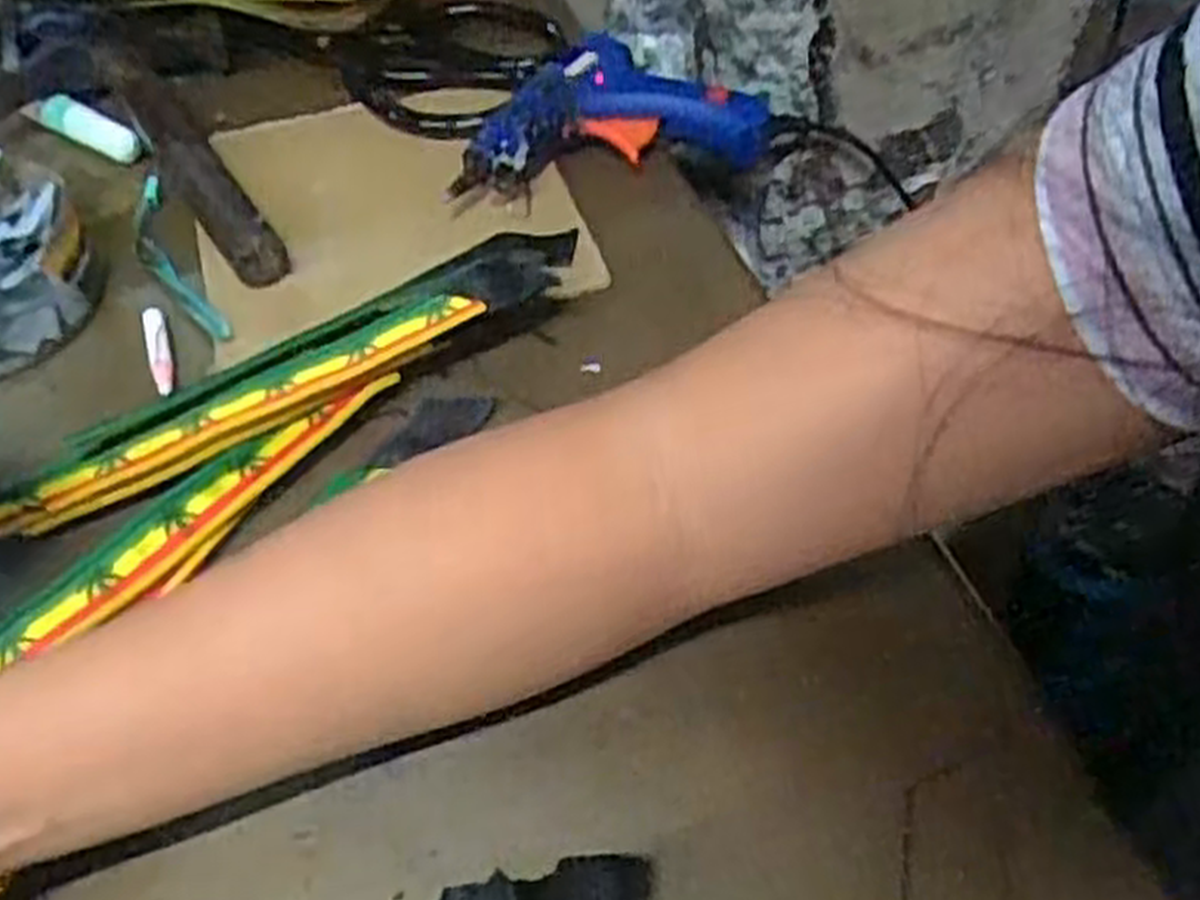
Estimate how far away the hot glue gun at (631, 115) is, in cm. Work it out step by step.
Edges: (464, 151), (774, 117)
Real size ≈ 13.9 cm
Size in pixels = √((774 − 464)² + (151 − 117)²) = 312 px
Focal length ≈ 1140 px
Depth = focal length × real size / size in pixels = 1140 × 13.9 / 312 = 50.8 cm
